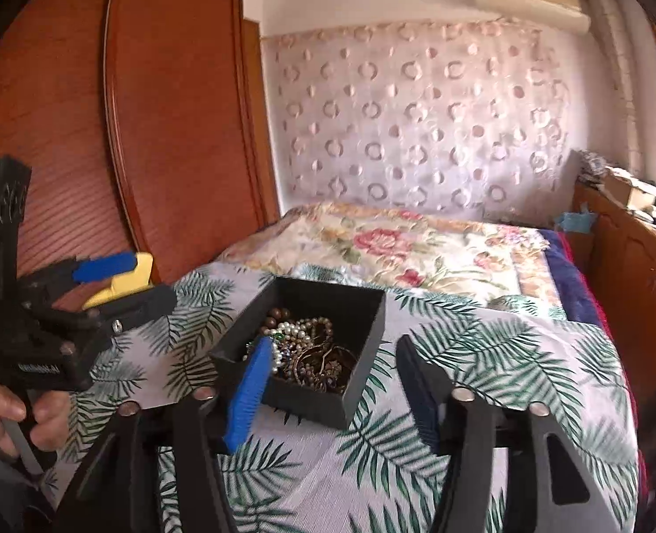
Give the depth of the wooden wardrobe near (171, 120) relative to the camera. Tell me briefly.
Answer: Roughly 0.80 meters.
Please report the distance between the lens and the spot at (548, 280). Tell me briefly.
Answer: About 0.76 meters from the camera.
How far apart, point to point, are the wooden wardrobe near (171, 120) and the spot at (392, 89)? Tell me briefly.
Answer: Approximately 1.52 meters.
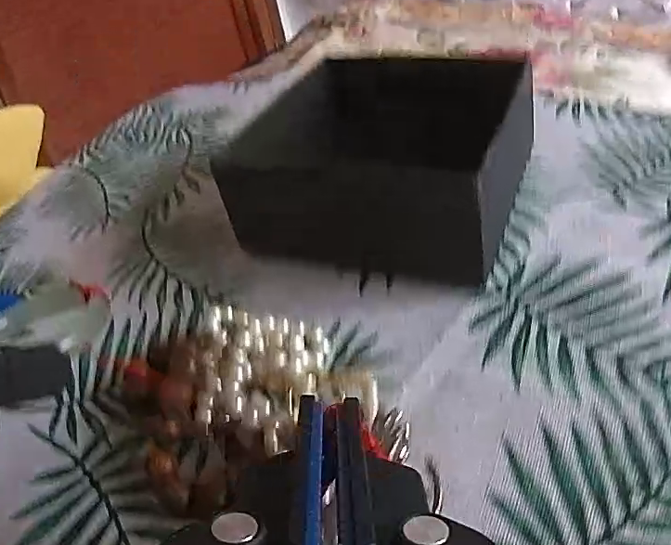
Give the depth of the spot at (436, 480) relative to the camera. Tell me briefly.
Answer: Roughly 0.18 meters.
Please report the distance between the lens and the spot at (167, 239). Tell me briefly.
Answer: About 0.32 meters from the camera.
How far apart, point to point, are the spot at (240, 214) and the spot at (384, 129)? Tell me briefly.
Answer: Approximately 0.12 meters.
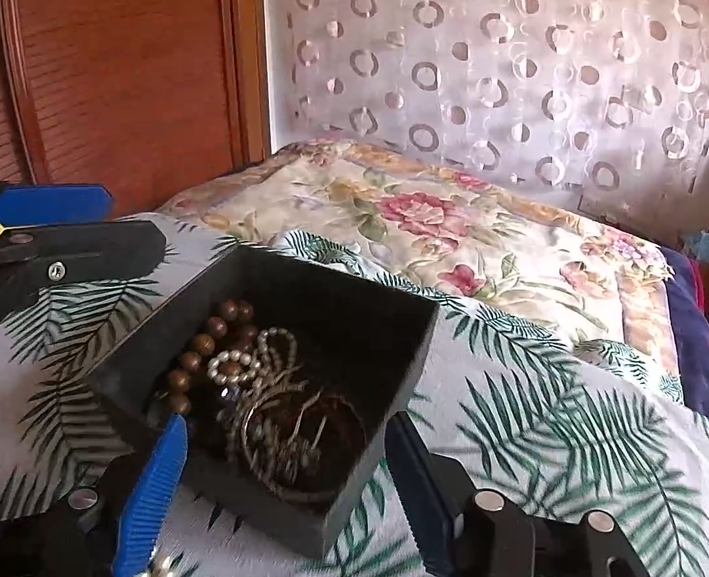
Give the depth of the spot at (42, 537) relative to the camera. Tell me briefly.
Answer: Roughly 0.05 meters.
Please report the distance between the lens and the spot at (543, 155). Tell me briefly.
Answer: About 1.73 meters from the camera.
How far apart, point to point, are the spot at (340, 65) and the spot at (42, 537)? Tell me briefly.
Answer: Approximately 2.22 meters.
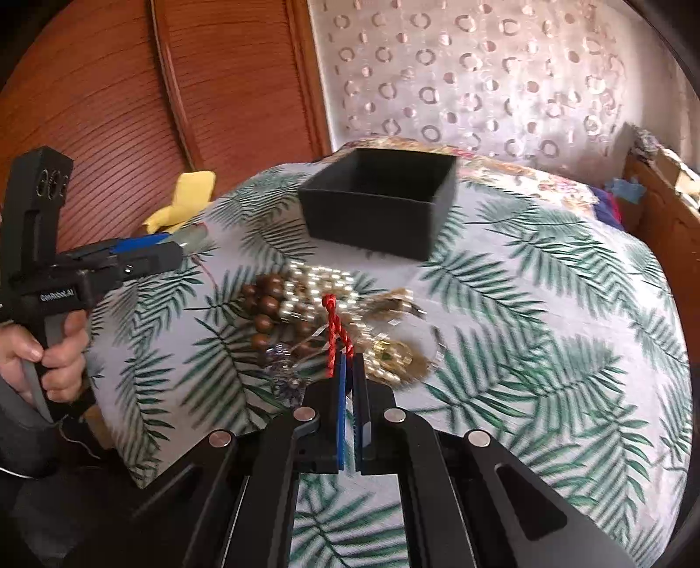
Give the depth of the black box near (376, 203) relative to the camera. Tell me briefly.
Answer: Roughly 0.20 meters.
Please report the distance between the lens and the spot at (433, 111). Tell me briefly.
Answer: About 1.61 meters from the camera.
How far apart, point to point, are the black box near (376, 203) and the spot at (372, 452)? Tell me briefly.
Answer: Approximately 0.18 meters.
